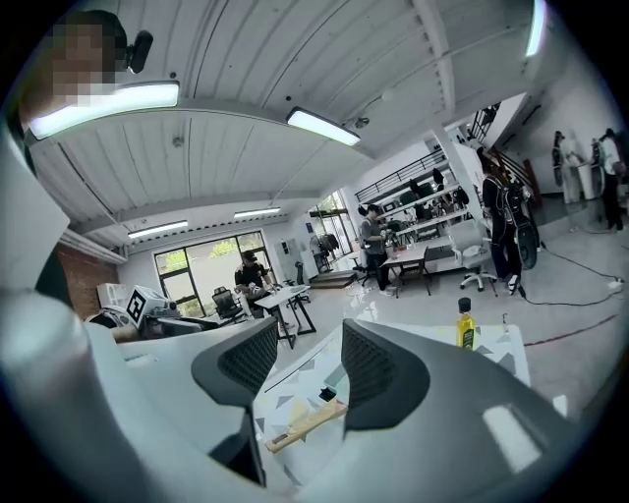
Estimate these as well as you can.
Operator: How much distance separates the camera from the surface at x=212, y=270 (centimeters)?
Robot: 414.1 centimeters.
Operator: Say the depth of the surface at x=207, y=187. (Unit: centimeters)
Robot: The camera is 223.0 centimeters from the surface at x=207, y=187.
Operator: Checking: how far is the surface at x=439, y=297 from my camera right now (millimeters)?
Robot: Somewhere near 1701 millimeters.
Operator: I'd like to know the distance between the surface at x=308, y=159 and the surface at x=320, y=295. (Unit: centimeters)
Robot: Estimated: 324.5 centimeters.
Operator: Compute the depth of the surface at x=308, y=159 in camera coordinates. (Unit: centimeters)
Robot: Estimated at 259.4 centimeters.
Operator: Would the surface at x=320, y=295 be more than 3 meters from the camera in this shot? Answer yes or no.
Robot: yes
